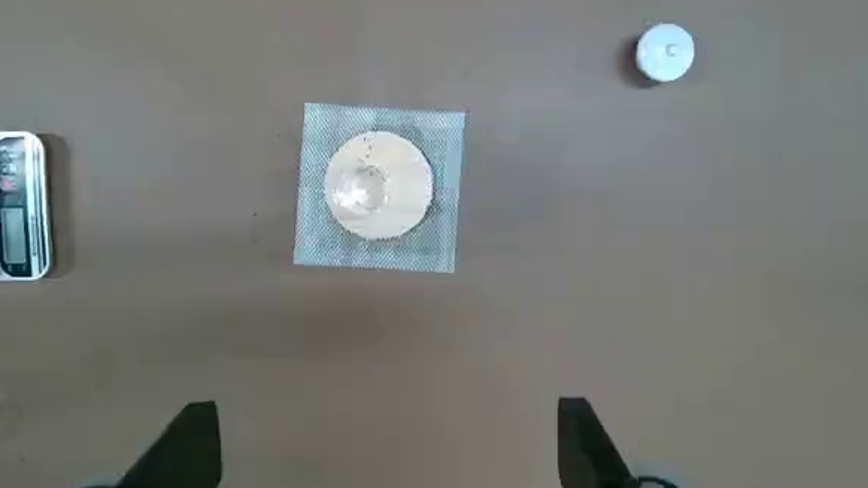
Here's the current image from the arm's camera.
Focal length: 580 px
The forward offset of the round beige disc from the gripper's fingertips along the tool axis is 29.1 centimeters.
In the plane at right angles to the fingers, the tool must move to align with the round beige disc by 2.7 centimeters left and 3.7 centimeters up.
